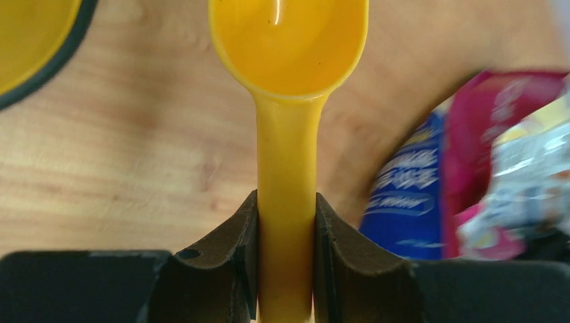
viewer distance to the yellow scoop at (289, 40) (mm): 106
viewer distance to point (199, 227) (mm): 256
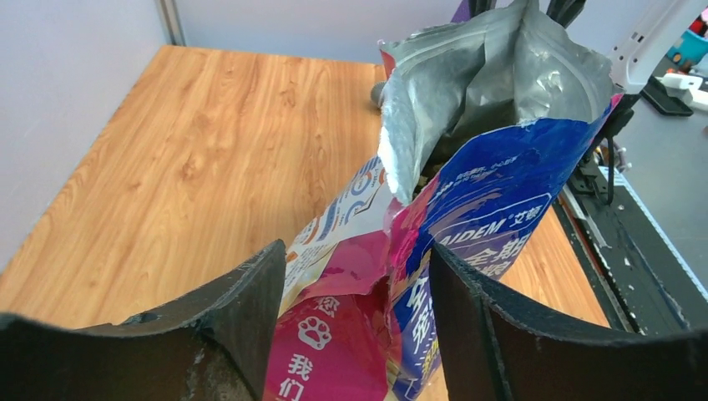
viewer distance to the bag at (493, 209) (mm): 161
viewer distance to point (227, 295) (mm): 88
